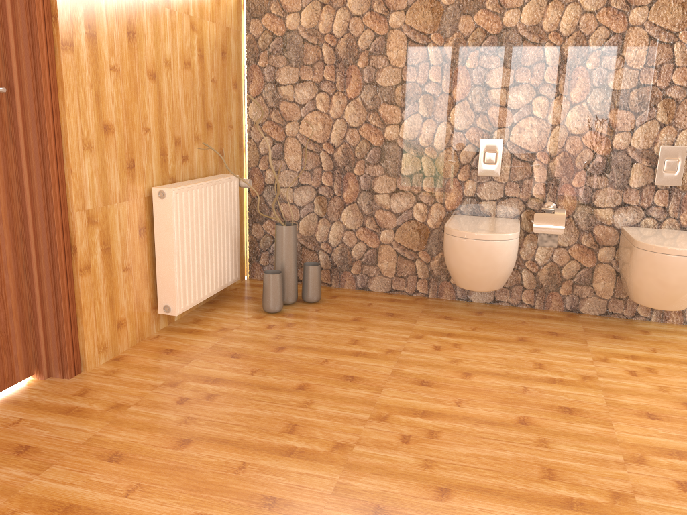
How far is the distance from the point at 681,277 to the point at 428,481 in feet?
5.38

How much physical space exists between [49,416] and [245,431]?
2.27ft

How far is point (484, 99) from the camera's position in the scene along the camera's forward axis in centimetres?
316

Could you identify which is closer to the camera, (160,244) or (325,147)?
(160,244)

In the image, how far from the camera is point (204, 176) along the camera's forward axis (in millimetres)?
3173

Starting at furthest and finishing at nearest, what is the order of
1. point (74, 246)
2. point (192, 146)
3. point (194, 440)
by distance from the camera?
1. point (192, 146)
2. point (74, 246)
3. point (194, 440)

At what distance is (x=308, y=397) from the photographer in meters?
2.25

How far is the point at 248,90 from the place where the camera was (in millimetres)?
3510

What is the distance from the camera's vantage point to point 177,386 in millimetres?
2307

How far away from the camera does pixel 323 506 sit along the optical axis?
163 cm

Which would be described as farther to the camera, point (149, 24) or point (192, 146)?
point (192, 146)

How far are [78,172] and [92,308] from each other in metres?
0.55

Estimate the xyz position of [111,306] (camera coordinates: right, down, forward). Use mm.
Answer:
(-982, 208, 2512)

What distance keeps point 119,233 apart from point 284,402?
1019mm

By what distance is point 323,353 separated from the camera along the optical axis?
105 inches

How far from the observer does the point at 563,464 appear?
1.86m

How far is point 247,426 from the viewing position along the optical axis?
2.03 metres

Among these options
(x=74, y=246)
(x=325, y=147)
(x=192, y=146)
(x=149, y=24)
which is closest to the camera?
(x=74, y=246)

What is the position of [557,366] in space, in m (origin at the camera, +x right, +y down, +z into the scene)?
(0.93, 0.47, 2.59)

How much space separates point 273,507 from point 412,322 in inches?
63.1

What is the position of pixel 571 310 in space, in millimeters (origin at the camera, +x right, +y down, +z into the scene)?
(1255, 290, 3279)

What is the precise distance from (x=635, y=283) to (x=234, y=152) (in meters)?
2.26
